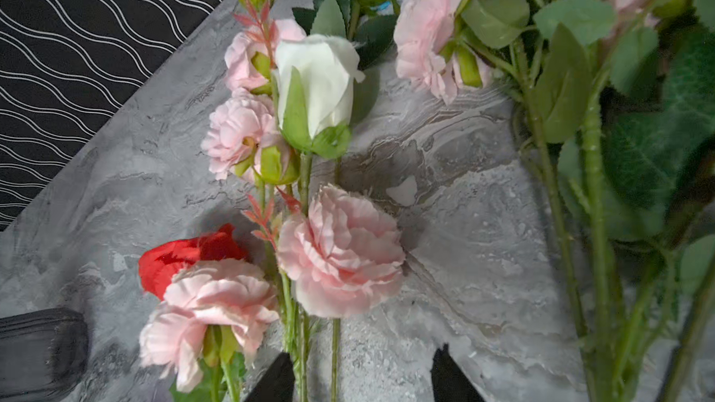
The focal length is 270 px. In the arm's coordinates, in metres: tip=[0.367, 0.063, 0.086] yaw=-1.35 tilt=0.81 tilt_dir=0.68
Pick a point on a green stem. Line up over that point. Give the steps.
Green stem: at (677, 365)
Where the gripper would land: (419, 336)
Gap right in the picture ≈ 0.112 m
Gap up in the picture ≈ -0.002 m
Picture right, in the arm's axes = (cos(yaw), sin(yaw)) = (cos(-1.35), sin(-1.35)) = (0.219, -0.976)
Picture up, in the arm's axes = (-sin(yaw), cos(yaw)) = (0.976, 0.219)
Move = gap right × picture right + gap up × picture up = 0.112 × (0.219, -0.976) + (-0.002) × (0.976, 0.219) = (0.023, -0.110) m
New position = tip + move = (0.367, 0.063) + (0.023, -0.110) = (0.390, -0.047) m
Length of the move = √(0.023² + (-0.110)²) = 0.112 m
Lined up to begin with (within 0.02 m)? 0.112 ≥ 0.02, so no
